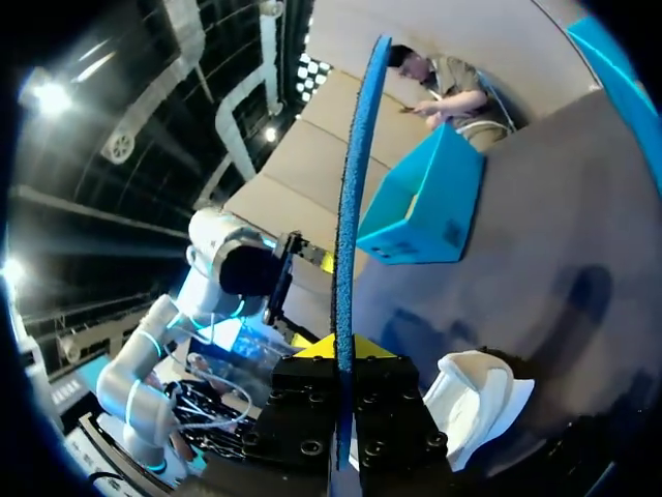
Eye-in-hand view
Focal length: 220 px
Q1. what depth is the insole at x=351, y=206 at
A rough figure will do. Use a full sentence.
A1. The insole at x=351, y=206 lies at roughly 3 inches from the camera.

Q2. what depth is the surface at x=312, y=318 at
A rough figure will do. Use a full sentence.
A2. The surface at x=312, y=318 lies at roughly 77 inches from the camera.

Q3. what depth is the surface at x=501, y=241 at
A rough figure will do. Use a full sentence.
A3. The surface at x=501, y=241 lies at roughly 12 inches from the camera.

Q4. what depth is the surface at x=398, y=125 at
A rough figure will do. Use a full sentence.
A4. The surface at x=398, y=125 lies at roughly 87 inches from the camera.

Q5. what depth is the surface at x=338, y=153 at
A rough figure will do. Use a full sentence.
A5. The surface at x=338, y=153 lies at roughly 90 inches from the camera.

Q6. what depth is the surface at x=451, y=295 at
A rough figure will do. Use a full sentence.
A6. The surface at x=451, y=295 lies at roughly 14 inches from the camera.

